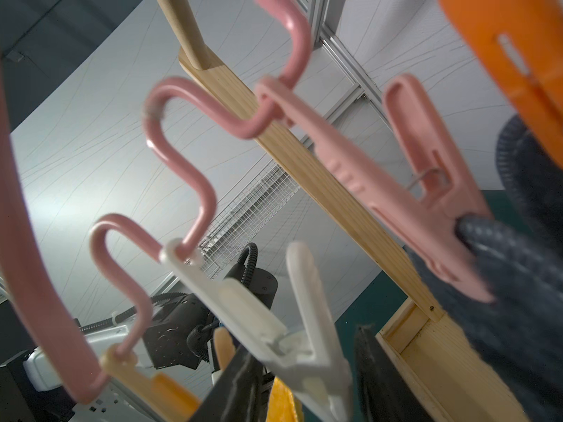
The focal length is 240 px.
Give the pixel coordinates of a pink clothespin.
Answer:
(397, 190)

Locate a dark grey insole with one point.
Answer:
(544, 310)

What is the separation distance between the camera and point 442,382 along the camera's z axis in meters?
0.32

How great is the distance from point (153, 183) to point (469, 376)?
764mm

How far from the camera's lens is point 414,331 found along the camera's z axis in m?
0.40

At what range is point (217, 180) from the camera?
2.249 ft

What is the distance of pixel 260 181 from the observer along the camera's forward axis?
668mm

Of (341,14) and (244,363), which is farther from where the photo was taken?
(341,14)

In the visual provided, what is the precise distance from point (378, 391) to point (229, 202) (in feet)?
2.14

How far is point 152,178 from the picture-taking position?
2.249ft

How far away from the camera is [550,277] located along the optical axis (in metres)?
0.05

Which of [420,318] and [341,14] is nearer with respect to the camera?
[420,318]

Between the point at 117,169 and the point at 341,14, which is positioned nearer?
the point at 341,14

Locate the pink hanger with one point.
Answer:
(14,219)

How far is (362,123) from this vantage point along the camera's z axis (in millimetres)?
668

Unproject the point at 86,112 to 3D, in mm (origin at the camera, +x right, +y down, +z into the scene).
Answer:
(-508, -243, 673)

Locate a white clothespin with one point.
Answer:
[270, 321]

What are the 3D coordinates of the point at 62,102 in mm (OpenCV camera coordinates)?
(-563, -264, 671)

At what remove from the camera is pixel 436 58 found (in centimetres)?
41.9

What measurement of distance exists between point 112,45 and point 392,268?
0.84 m

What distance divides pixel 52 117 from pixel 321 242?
778 millimetres
